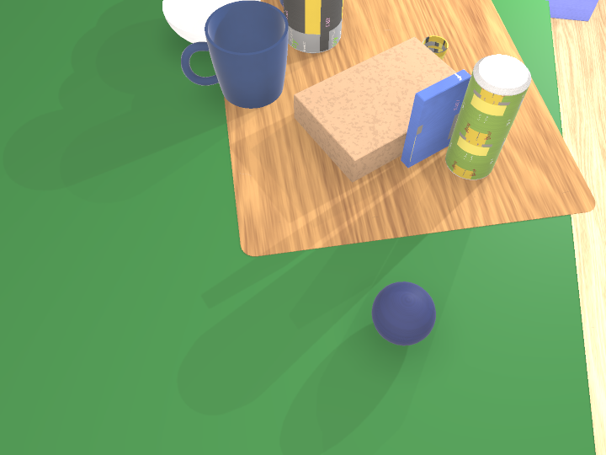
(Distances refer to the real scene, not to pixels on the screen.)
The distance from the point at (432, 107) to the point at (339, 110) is 109 mm.
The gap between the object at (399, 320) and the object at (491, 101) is 161 mm.
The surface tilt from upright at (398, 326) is 38°.
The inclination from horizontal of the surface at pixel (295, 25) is 90°.
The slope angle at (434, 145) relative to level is 90°.
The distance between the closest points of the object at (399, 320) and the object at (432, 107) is 160 mm.
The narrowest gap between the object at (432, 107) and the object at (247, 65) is 162 mm.
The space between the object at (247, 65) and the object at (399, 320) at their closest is 278 mm.
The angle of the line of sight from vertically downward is 33°.
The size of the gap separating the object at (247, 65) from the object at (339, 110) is 31 mm.
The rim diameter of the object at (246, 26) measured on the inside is 85 mm.
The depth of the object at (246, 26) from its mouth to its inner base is 84 mm.
